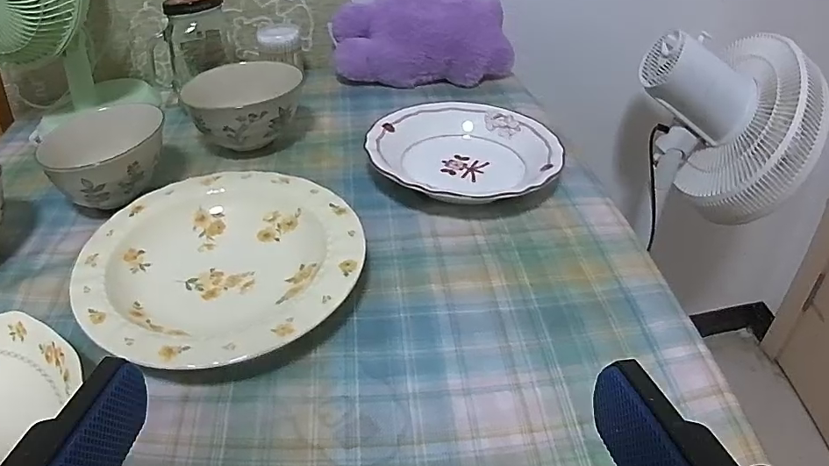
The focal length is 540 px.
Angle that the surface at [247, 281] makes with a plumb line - 86 degrees
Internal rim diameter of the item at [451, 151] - 15.9 cm
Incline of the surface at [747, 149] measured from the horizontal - 62 degrees
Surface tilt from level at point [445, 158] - 5 degrees
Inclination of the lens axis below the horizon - 37 degrees
